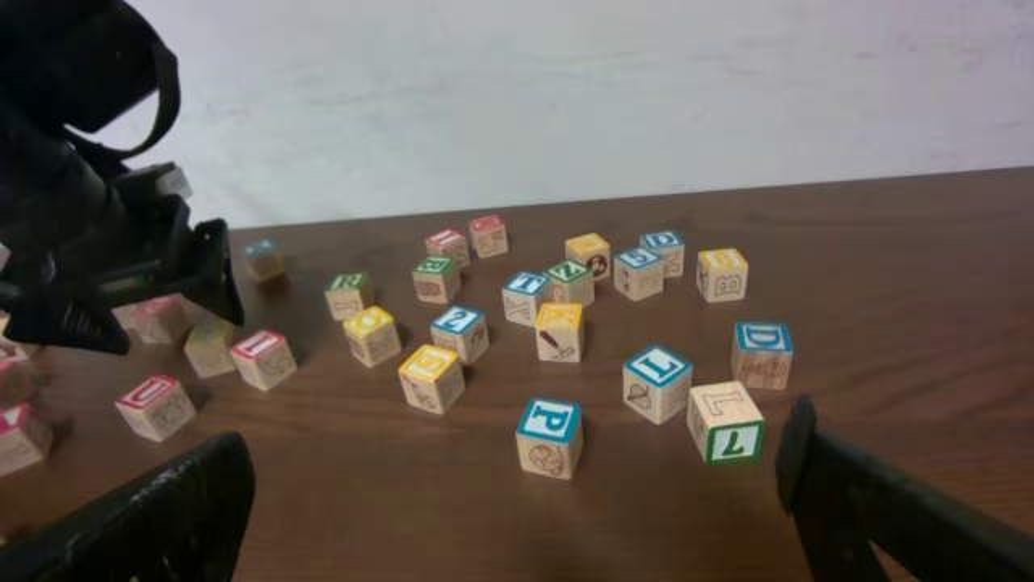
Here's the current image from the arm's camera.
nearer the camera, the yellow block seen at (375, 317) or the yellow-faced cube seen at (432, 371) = the yellow-faced cube
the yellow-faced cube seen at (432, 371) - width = 4.7 cm
